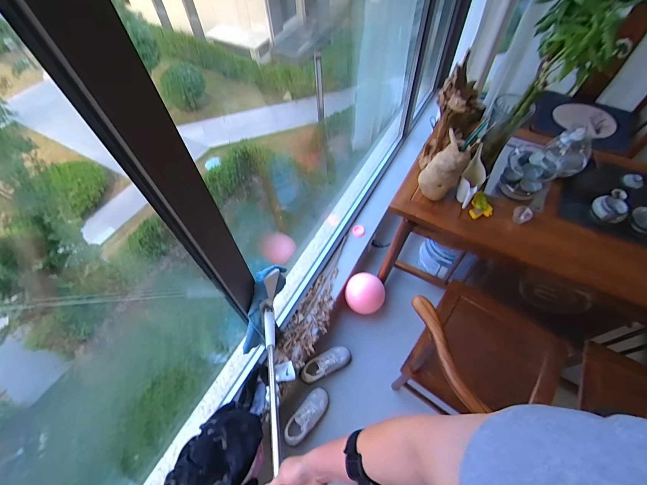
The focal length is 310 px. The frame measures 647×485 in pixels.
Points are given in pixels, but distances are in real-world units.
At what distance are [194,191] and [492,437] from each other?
0.556 meters

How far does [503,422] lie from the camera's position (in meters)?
0.265

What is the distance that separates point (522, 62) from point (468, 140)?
110.8cm

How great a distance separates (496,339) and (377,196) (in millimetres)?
992

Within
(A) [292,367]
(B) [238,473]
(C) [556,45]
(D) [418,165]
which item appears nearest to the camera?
(C) [556,45]

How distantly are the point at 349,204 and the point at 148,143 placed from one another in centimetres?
141.5

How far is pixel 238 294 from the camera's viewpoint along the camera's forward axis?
865 mm

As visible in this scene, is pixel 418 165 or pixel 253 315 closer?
pixel 253 315

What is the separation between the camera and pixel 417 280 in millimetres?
1558

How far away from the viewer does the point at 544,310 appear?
1.312 metres

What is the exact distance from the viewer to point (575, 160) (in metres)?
1.044

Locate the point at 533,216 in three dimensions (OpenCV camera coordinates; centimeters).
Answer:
(66.5, -8.2, 97.1)

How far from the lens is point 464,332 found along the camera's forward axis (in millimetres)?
1193

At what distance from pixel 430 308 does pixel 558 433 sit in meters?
0.591

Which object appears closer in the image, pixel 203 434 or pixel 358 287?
pixel 203 434

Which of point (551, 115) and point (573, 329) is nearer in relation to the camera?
point (573, 329)

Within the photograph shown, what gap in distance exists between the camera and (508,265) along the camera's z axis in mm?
1140

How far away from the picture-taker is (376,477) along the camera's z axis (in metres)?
0.457

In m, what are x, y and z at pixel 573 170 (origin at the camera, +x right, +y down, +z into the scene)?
(0.868, -0.249, 1.065)

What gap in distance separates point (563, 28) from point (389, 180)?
116.6cm

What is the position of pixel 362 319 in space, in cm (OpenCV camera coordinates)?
(19.1, 37.5, 150.6)

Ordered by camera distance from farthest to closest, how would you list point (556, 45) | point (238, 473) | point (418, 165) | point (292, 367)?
point (292, 367), point (418, 165), point (238, 473), point (556, 45)

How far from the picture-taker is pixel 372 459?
45.9 centimetres
